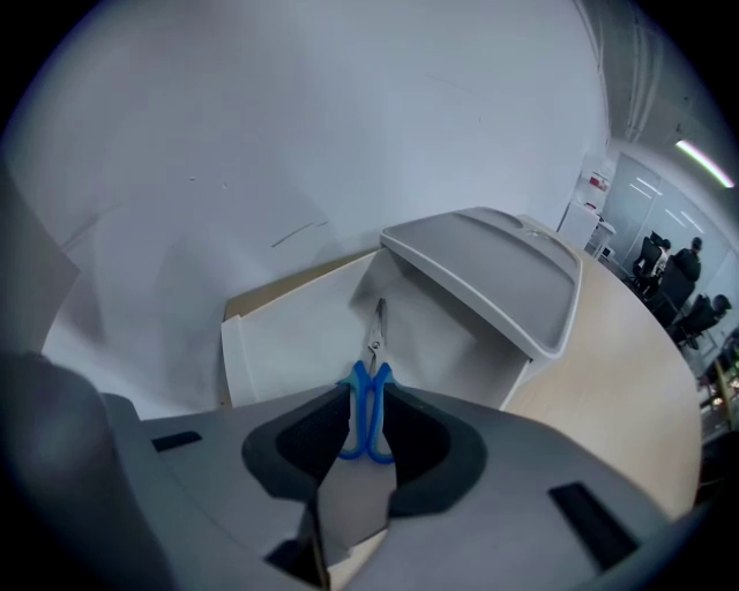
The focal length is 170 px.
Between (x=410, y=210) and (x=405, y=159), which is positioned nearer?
(x=405, y=159)

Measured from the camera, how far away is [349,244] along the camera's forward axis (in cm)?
30.9

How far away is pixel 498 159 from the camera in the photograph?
323mm

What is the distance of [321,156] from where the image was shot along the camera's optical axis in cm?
19.6

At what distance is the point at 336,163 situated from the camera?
211mm

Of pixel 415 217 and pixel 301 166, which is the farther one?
pixel 415 217

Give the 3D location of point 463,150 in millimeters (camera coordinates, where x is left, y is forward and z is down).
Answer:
(-197, 274, -309)

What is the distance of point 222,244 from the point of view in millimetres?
201

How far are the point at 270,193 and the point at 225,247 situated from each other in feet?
0.335

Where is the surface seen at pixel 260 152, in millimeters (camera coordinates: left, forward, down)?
(134, 158, -180)

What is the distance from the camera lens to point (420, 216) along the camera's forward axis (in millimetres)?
342

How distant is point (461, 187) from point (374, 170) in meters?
0.232

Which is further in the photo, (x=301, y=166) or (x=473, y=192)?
(x=473, y=192)

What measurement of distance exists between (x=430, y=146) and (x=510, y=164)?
1.127 feet

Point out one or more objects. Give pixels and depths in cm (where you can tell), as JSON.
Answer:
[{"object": "open white box", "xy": [290, 346]}, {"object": "grey tray-like lid", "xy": [485, 266], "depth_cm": 13.8}]

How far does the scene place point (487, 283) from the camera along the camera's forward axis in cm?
12.1

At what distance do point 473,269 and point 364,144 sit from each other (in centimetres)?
23.4

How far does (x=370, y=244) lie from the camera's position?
0.331m
